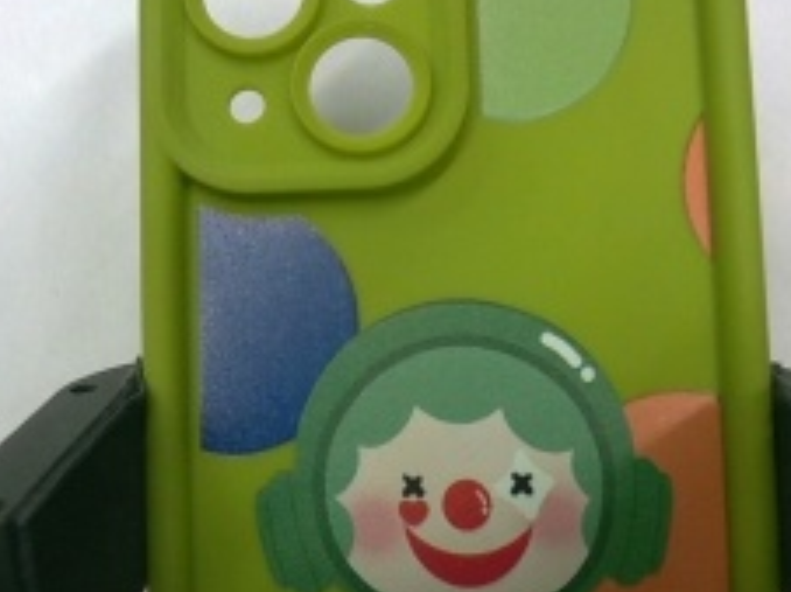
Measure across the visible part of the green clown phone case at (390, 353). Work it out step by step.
Physical size: about 6.8 cm
Edge pixels: (145, 353), (764, 353)
Size in pixels = 764 - 145 = 619 px
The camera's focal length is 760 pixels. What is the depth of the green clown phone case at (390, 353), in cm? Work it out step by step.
Depth = focal length * physical size / size in pixels = 760 * 6.8 / 619 = 8.3 cm
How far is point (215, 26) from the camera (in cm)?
8.6
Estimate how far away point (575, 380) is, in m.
0.08
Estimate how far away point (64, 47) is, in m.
0.14
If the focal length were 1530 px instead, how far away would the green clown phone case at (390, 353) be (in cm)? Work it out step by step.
Depth = focal length * physical size / size in pixels = 1530 * 6.8 / 619 = 16.8 cm
